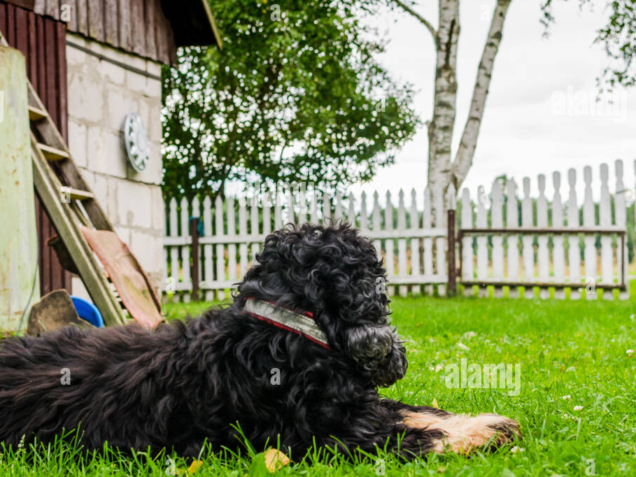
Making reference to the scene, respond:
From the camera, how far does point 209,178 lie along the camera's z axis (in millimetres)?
23497

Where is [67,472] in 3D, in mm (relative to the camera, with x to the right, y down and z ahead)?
(-853, 798, 2677)

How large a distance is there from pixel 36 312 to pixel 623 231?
10154 millimetres

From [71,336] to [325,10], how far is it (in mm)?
14964

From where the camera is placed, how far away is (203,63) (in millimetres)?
20129

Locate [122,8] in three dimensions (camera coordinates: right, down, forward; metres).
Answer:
(-2.76, -3.27, 11.09)

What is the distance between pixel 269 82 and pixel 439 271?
972cm

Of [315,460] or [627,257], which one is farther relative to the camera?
[627,257]

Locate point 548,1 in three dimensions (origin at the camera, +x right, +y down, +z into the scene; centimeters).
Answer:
(529, -547, 1853)

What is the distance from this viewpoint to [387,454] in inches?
109

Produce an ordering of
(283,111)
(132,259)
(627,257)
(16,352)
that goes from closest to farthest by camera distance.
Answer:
(16,352) < (132,259) < (627,257) < (283,111)

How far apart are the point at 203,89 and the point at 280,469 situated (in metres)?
19.9

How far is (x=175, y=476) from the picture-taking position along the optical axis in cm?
259

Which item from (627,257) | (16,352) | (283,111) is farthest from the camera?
(283,111)

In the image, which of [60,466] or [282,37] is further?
[282,37]

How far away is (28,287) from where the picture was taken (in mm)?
6283

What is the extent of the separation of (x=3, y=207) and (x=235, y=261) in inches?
383

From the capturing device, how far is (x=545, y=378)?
467 centimetres

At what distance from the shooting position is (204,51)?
20482mm

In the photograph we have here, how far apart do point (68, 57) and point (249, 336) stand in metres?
8.20

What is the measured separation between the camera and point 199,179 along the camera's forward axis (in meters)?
23.5

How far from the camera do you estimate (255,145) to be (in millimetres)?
23058
